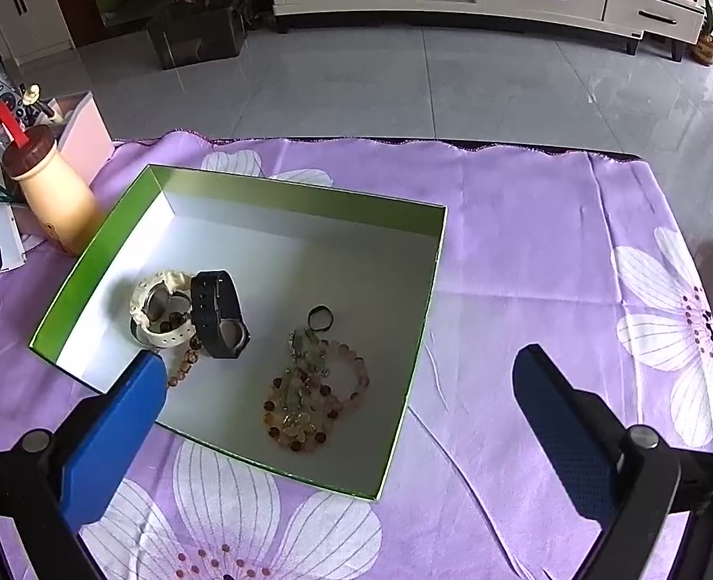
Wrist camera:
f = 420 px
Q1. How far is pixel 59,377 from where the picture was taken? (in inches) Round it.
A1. It's 12 inches away.

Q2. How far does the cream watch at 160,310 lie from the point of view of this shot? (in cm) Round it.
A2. Maybe 34 centimeters.

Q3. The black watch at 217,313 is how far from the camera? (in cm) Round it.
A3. 28 centimeters.

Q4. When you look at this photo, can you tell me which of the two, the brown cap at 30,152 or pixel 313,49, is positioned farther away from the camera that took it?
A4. I'd go with pixel 313,49.

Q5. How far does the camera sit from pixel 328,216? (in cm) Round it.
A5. Close to 34 centimeters.

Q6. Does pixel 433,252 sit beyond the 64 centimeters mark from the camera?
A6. no

